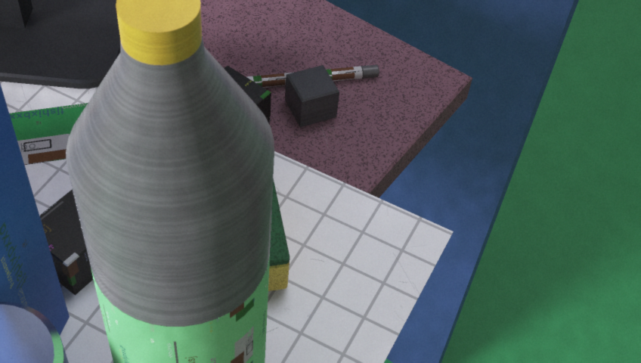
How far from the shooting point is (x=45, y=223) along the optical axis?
58.9cm

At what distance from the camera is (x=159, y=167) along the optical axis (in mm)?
345

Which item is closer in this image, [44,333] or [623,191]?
[44,333]

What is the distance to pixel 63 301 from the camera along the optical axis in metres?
0.569

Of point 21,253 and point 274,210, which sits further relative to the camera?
point 274,210

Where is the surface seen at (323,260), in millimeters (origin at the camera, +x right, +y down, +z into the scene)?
(2, 56, 630)

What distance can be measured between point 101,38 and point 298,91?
17.9 centimetres

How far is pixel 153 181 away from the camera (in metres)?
0.347

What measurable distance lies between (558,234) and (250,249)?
59.93 inches

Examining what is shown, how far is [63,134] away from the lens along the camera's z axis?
0.684m

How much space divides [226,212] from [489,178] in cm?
82.9

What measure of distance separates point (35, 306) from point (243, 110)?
23.5 cm

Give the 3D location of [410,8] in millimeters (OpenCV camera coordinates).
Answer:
(105, -202, 1047)

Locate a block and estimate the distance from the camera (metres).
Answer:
[311,95], 0.686 metres

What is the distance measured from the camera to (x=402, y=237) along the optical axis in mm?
647

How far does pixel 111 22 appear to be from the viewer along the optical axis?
29.60 inches

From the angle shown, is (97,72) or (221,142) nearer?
(221,142)

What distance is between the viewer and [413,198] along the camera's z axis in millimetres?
1274

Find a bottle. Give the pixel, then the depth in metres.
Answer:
(174, 196), 0.350 metres
